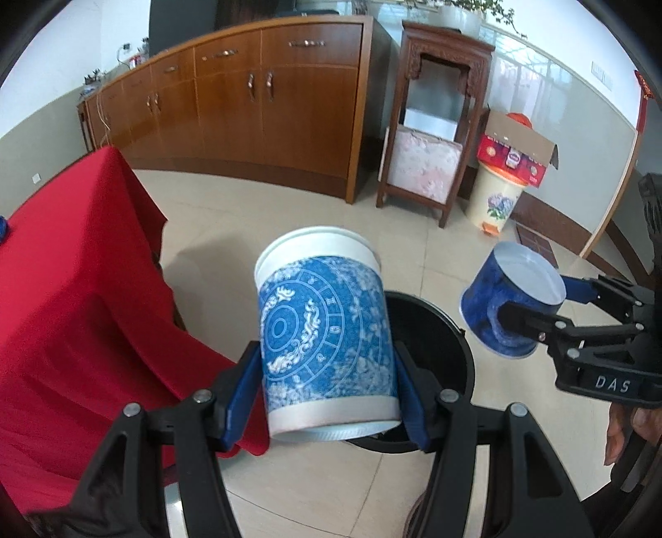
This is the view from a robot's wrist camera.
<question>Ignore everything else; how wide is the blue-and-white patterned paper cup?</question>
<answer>2 inches</answer>
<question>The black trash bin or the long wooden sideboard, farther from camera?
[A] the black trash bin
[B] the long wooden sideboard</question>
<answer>[B]</answer>
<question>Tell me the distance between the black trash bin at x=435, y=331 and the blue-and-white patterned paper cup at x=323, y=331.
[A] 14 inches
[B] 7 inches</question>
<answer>[A]</answer>
